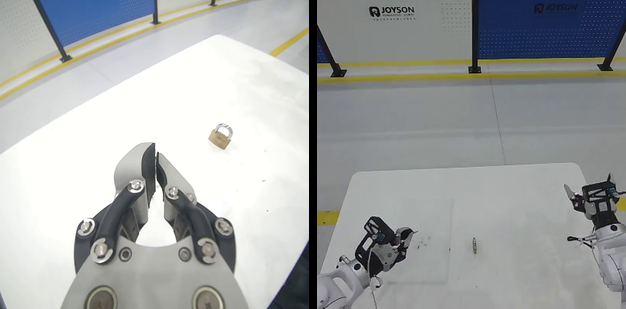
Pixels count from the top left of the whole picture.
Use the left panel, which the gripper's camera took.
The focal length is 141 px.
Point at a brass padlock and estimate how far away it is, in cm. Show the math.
Pixel: (220, 136)
Endpoints: (213, 129), (230, 141)
Size in the image = sqrt((230 - 213)^2 + (141 - 129)^2) = 21 px
Physical size: about 4.5 cm
Depth = focal length * physical size / size in the image = 141 * 4.5 / 21 = 30.2 cm
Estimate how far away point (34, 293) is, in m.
0.206
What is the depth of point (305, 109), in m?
0.372
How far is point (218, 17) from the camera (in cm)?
214.5
